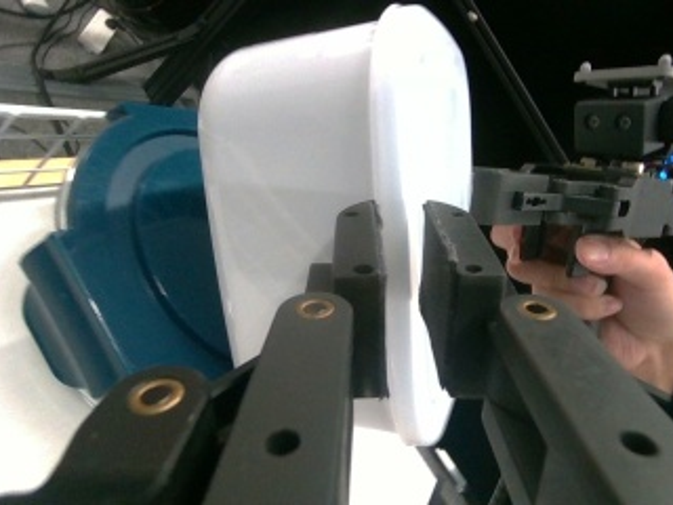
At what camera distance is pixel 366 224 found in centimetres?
10.0

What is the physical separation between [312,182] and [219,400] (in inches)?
3.28

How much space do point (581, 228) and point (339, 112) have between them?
0.17m

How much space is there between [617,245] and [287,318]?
0.21 metres

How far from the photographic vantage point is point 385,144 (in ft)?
0.37

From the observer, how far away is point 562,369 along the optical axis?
59 mm

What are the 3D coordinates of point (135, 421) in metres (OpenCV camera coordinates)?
(-0.023, 0.020, 0.055)

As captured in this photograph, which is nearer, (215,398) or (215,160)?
(215,398)

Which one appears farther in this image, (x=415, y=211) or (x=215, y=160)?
(x=215, y=160)

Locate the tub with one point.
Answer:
(289,167)

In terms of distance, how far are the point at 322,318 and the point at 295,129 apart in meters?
0.08

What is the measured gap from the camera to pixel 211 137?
0.508 ft

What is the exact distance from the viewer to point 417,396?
0.14 meters

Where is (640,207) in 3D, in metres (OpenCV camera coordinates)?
(0.147, -0.022, 0.209)

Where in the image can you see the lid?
(123, 253)

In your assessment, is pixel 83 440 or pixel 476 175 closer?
pixel 83 440

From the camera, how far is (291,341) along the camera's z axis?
0.07 m

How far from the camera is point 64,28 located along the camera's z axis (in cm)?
149.3

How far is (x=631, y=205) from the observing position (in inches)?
8.04
